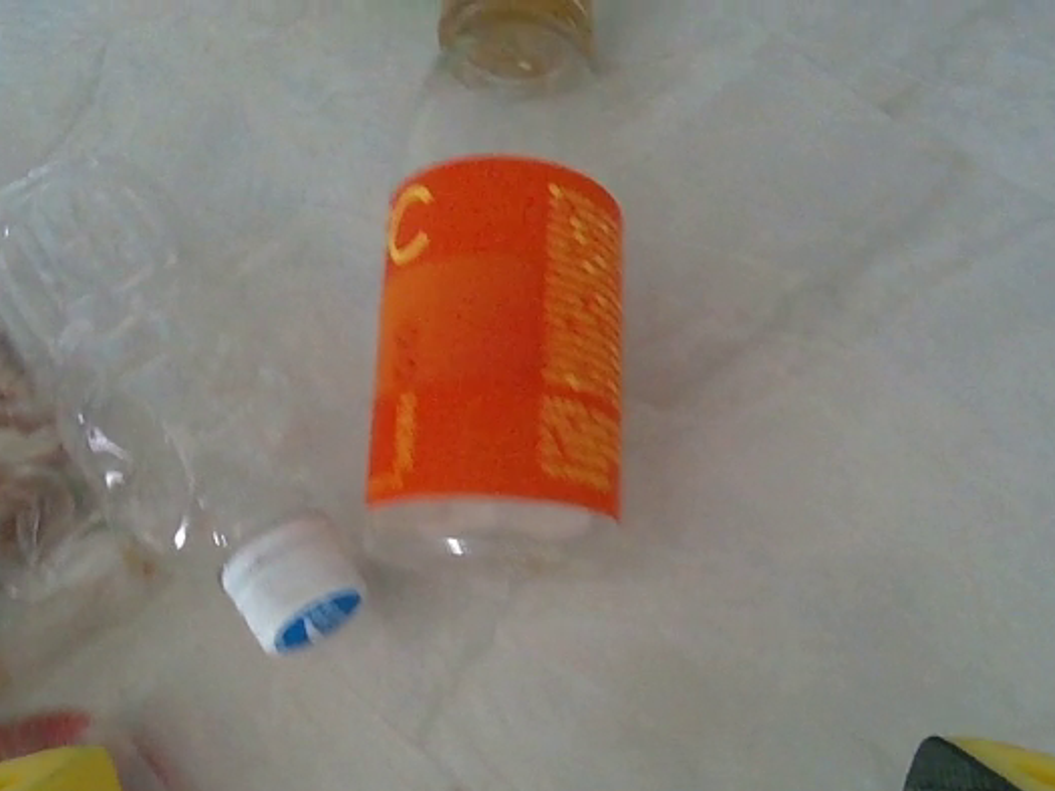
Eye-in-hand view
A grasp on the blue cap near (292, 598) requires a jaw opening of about 3.0 centimetres.
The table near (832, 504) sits 18.5 centimetres from the camera.
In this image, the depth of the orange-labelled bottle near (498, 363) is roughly 16.0 centimetres.
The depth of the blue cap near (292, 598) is 18.9 centimetres.
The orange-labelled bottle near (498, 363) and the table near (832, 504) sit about 8.7 centimetres from each other.
